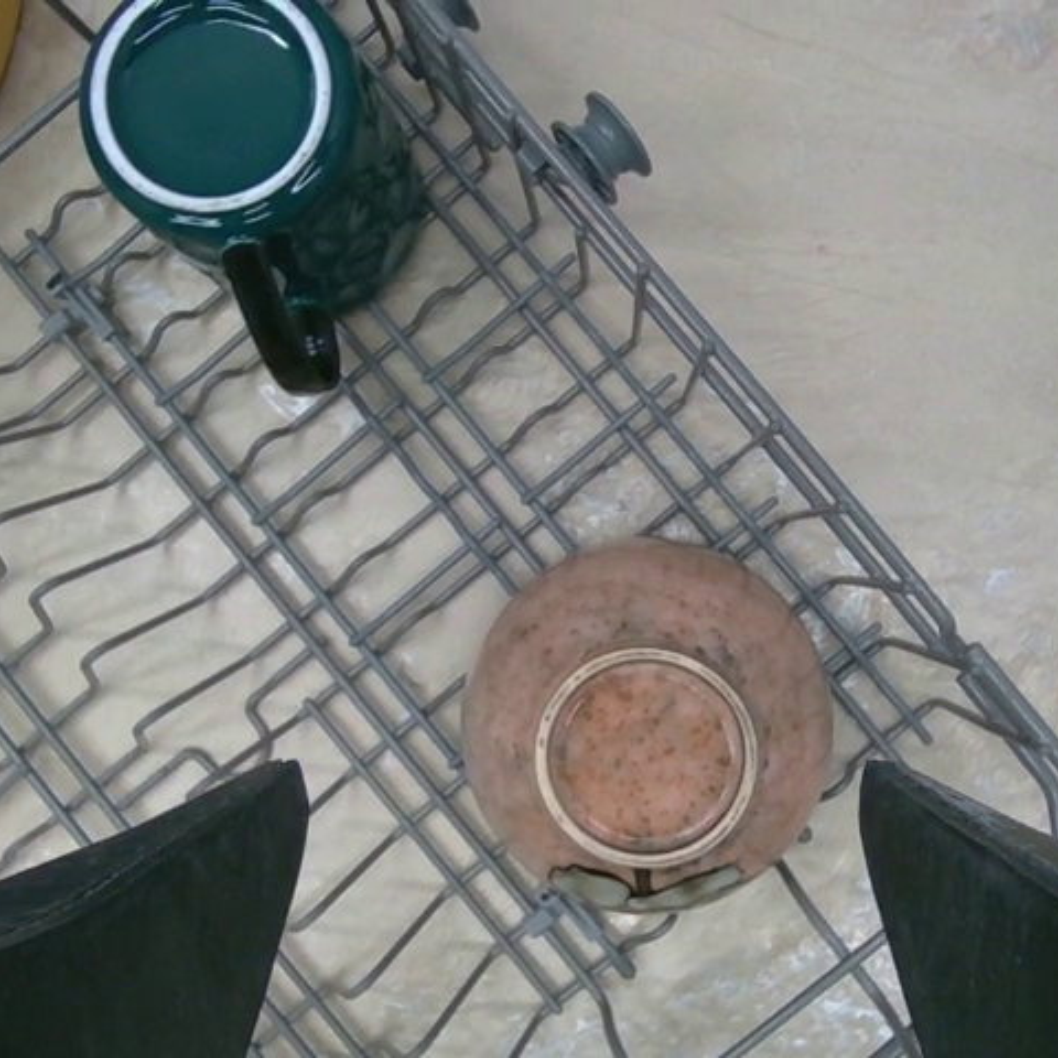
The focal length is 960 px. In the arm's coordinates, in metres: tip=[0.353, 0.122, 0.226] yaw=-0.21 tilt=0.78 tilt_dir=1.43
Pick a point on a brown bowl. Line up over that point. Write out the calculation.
Brown bowl: at (644, 715)
Spot straight below the gripper: (612, 682)
Offset right in the picture ≈ 0.009 m
Offset up in the picture ≈ -0.010 m
Picture right, in the arm's axes = (cos(yaw), sin(yaw)) = (cos(-0.21), sin(-0.21)) = (0.978, -0.208)
Picture up, in the arm's axes = (-sin(yaw), cos(yaw)) = (0.208, 0.978)
Move = offset right · picture right + offset up · picture up = 0.009 · (0.978, -0.208) + (-0.010) · (0.208, 0.978) = (0.007, -0.012) m
Goal = tip + move = (0.353, 0.122) + (0.007, -0.012) = (0.360, 0.110) m
Length of the move = √(0.007² + (-0.012)²) = 0.014 m
Lined up before the move (within 0.02 m)? 0.014 < 0.02, so yes
